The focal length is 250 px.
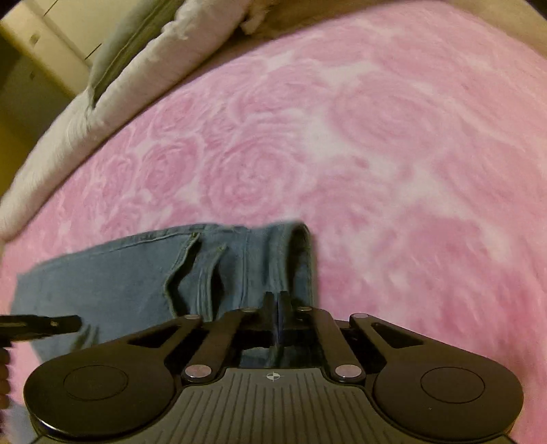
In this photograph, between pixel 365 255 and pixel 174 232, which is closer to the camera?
pixel 365 255

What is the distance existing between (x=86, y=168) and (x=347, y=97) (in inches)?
24.27

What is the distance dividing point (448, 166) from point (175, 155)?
0.335m

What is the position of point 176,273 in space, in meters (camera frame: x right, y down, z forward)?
(-0.081, 0.031, 0.209)

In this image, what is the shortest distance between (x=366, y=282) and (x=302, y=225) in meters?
0.065

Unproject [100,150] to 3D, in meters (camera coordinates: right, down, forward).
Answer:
(-0.430, -0.219, 0.516)

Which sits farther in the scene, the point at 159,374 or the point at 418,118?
the point at 418,118

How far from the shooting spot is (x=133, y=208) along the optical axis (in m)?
0.330

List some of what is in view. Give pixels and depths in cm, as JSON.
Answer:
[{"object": "pink blanket", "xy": [376, 136], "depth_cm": 21.7}]

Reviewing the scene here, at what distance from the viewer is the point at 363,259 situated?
0.579ft

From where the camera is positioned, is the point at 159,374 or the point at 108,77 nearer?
the point at 159,374

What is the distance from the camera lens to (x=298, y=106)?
0.276 meters

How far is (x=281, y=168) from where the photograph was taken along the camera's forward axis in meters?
0.245

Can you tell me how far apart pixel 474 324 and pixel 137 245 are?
344 mm

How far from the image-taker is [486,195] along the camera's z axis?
0.492 feet

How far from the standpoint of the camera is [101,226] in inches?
13.99

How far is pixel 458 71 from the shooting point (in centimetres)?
20.4

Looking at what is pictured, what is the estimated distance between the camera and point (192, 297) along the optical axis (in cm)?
19.0
